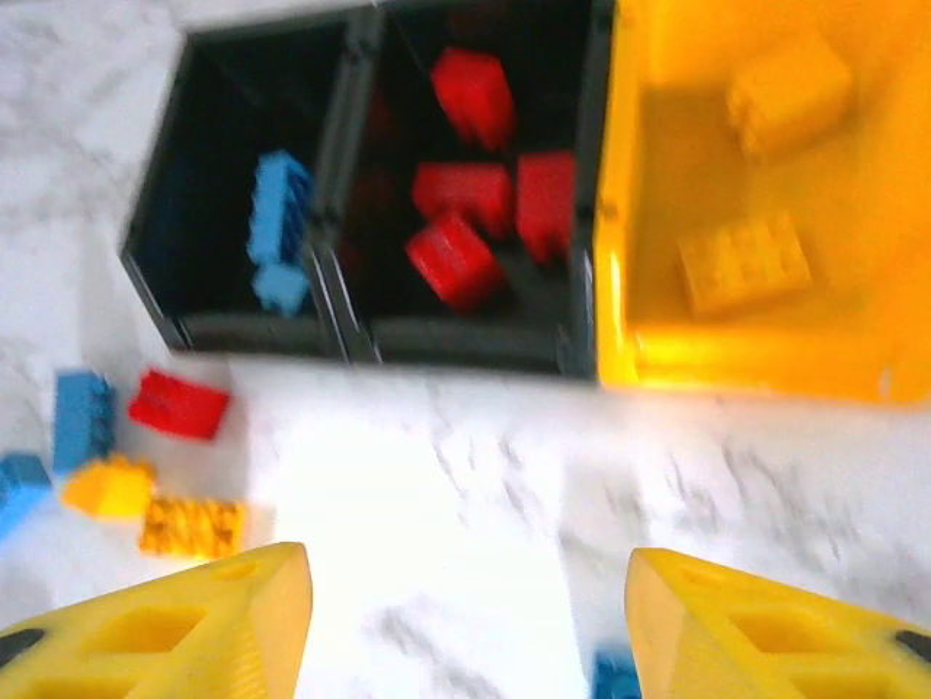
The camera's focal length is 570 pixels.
Question: Suppose the image is rotated 180 degrees. Which of the small red studded plastic brick at (476, 190) or the blue brick at (85, 399) would end up nearer the top edge?
1. the blue brick
2. the small red studded plastic brick
Answer: 1. the blue brick

Question: Nudging the blue brick at (85, 399) so it sits further from the image's vertical centre line means moving it which way, right or left?
1. right
2. left
Answer: 2. left

Question: To tow the yellow bin at (764, 224) closer to the centre of the photo, which side of it should the rope be tied to, right or left?
1. right
2. left
Answer: 2. left

Question: Which way, right or left, should the view swing so the shot moves off the blue brick at (85, 399) and onto the red lego at (447, 251)?
1. left
2. right
Answer: 2. right

